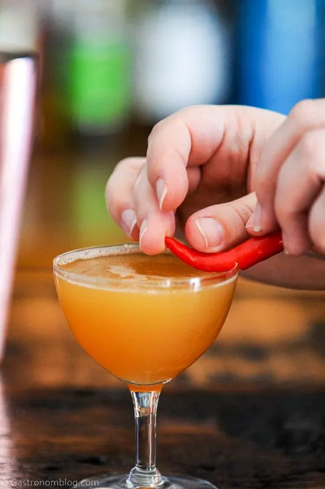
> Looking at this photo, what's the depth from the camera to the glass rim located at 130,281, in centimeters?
approximately 51cm
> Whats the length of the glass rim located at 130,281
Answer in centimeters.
approximately 8cm
